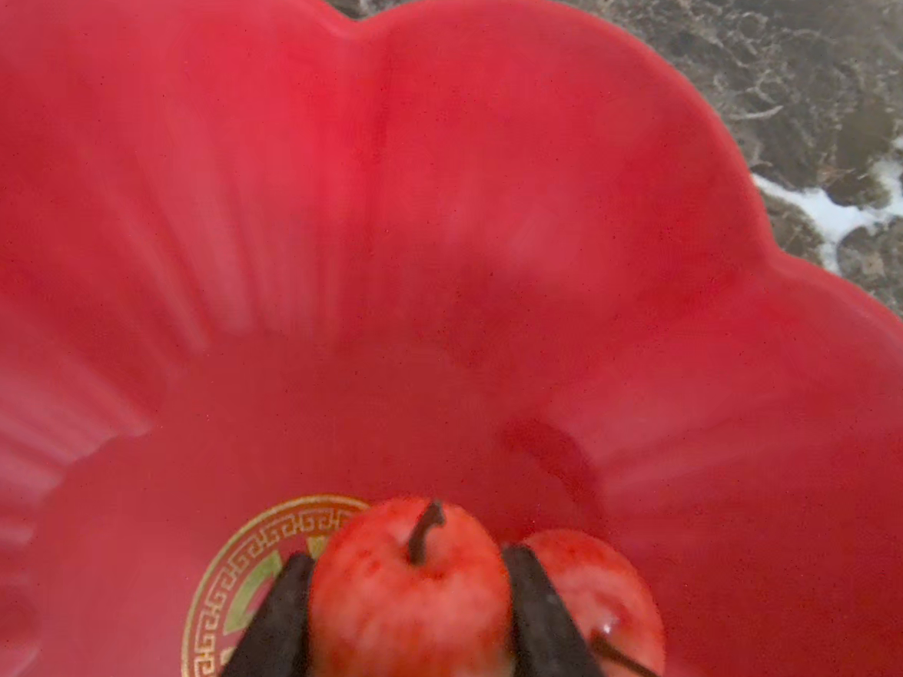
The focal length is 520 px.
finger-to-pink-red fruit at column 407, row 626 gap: 2.2 cm.
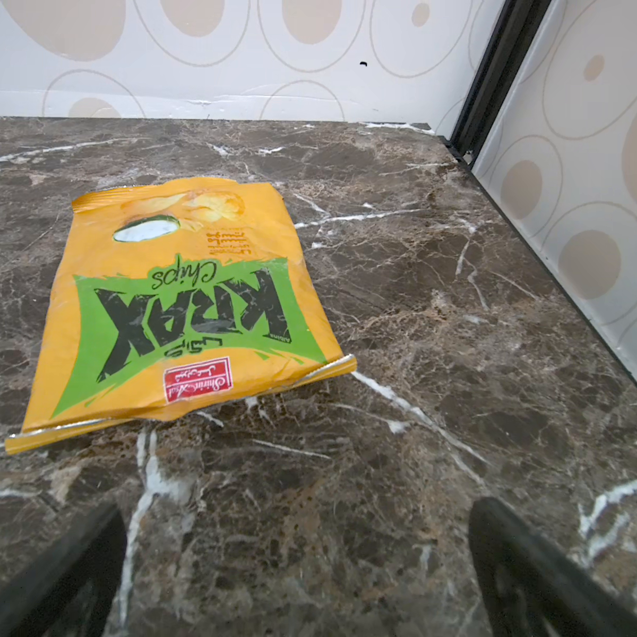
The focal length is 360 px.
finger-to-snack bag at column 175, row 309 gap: 13.6 cm.
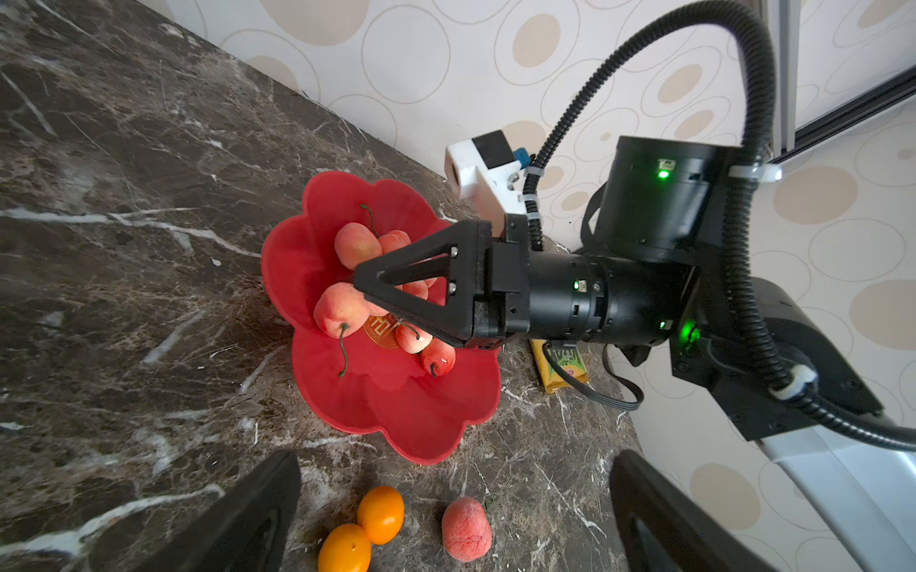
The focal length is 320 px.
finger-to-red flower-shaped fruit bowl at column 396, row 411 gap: 19.2 cm.
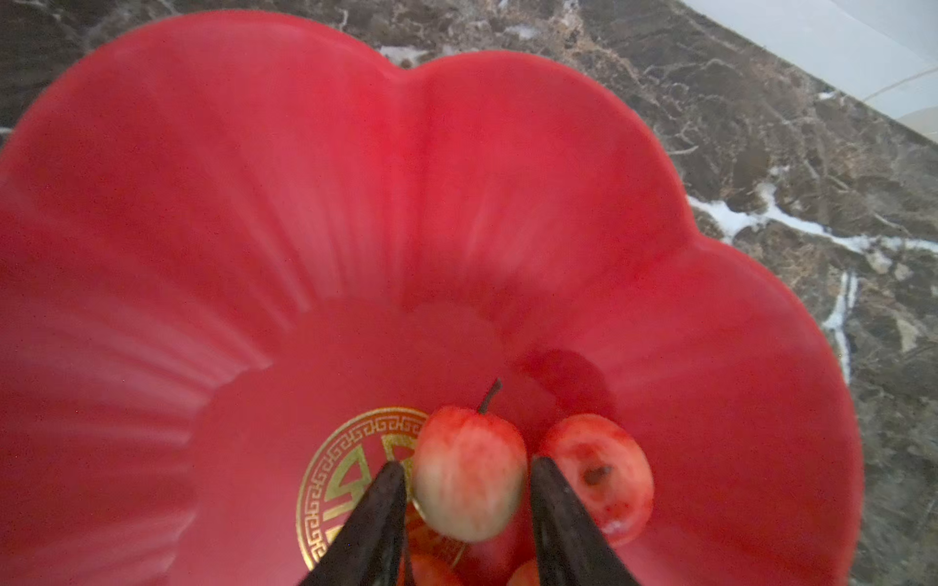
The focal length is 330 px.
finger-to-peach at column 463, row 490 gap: 0.9 cm.
